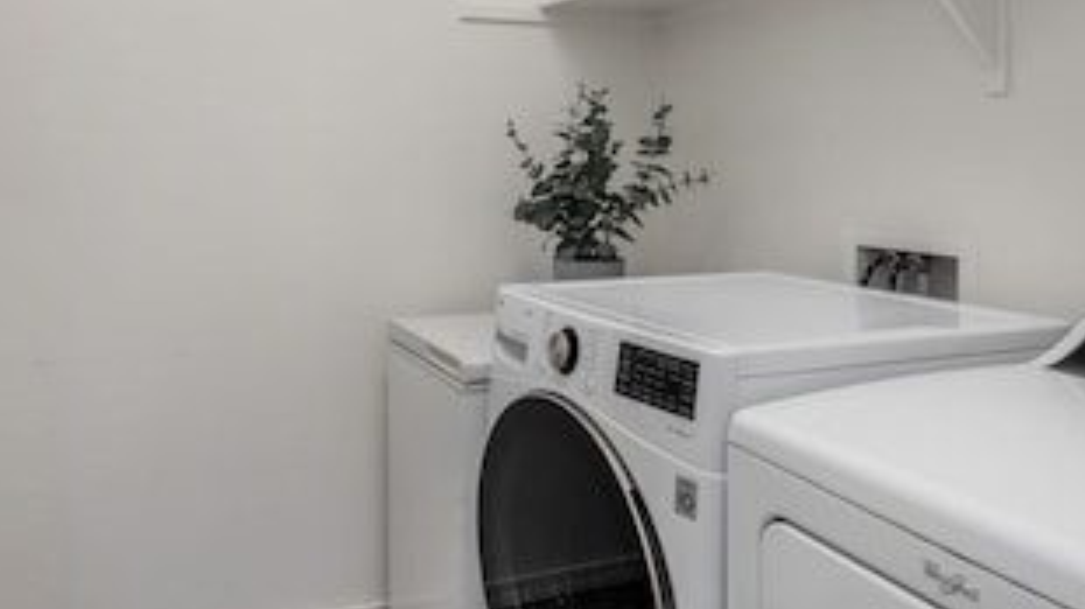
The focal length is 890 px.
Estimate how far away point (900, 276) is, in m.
1.667
